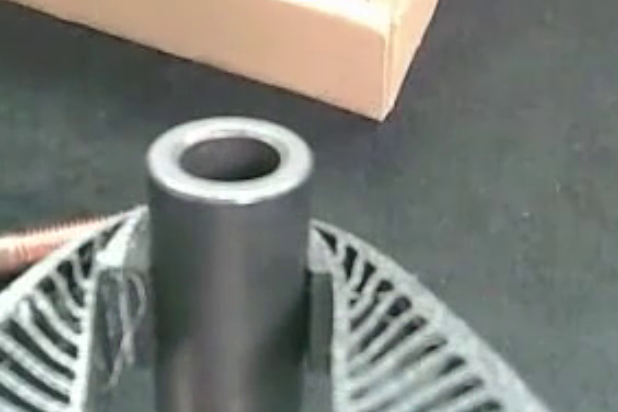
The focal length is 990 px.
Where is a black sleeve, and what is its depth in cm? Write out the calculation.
Position in the image: (226, 277)
Opposite edges: (152, 284), (307, 284)
Size in pixels = 307 − 152 = 155 px
Actual size ≈ 1.9 cm
Distance = focal length × actual size ÷ size in pixels = 990 × 1.9 ÷ 155 = 12.1 cm
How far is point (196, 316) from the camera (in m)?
0.117
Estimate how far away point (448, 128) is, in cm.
26.6
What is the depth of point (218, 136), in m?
0.125
